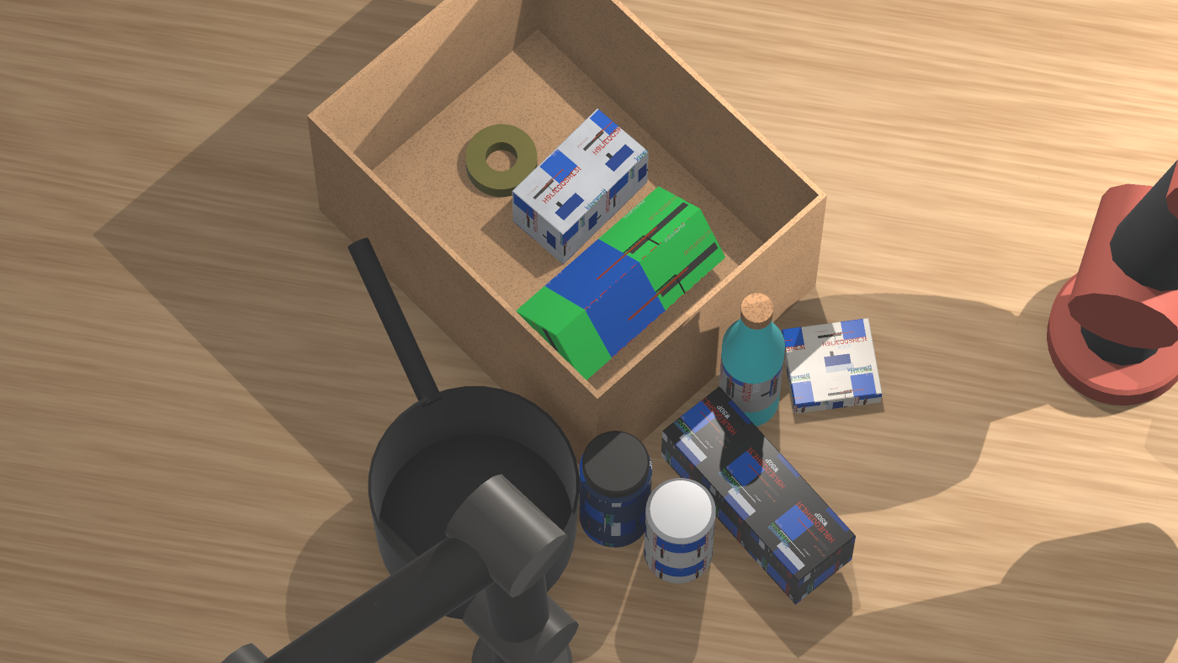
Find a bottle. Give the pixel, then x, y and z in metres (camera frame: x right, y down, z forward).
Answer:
(753,360), at (0.156, 0.027, 4.192)

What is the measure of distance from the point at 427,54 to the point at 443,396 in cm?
34.4

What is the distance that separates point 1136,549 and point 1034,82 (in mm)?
506

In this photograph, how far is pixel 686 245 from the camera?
432.2 centimetres

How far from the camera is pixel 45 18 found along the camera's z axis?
4503mm

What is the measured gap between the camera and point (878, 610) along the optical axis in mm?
4263

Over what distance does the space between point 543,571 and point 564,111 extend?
28.83 inches

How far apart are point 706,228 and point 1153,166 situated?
0.469 m

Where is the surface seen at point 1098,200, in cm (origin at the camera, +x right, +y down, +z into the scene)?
(50.9, -13.1, 442.8)

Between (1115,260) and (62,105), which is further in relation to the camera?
(62,105)

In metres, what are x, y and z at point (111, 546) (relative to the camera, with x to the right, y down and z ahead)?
(-0.462, 0.208, 4.286)

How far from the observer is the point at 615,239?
4.335 metres

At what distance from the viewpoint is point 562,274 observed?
14.199 ft

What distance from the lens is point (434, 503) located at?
429.9 cm

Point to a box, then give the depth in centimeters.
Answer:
(623,281), 429.2 centimeters

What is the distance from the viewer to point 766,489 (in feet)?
13.898

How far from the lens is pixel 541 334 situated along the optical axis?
4.301 metres
